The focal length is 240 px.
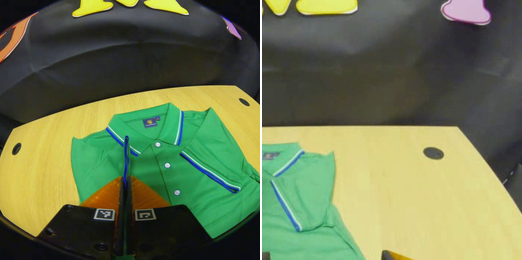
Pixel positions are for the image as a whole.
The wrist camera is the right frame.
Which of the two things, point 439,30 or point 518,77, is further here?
point 518,77

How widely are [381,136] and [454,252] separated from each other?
40.7 centimetres

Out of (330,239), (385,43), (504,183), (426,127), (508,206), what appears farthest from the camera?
(504,183)

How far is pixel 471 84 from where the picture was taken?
69.7cm

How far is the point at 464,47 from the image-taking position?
630mm

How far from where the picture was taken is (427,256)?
1.101ft

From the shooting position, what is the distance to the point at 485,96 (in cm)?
72.5

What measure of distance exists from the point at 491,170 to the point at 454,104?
0.848ft

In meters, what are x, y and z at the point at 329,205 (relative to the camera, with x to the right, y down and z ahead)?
(-0.106, 0.152, 0.395)

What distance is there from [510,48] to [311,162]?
2.296 feet

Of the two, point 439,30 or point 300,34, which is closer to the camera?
point 300,34

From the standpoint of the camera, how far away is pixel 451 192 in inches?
19.15

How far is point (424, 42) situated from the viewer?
60.6 cm

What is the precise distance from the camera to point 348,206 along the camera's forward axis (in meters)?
0.413

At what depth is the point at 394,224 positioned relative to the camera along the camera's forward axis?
0.391m

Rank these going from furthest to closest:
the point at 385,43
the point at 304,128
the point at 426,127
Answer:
the point at 426,127 → the point at 304,128 → the point at 385,43

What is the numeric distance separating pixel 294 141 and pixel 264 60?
0.264 m

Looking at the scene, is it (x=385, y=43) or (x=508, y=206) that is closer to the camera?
(x=508, y=206)

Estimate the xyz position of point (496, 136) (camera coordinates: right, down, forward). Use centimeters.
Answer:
(39.1, 1.8, 82.5)

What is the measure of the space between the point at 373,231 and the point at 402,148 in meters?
0.293

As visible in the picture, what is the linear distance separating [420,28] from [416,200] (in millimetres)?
478

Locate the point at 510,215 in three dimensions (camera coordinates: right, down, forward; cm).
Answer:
(26.8, 18.9, 43.6)

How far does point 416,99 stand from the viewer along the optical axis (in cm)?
69.7
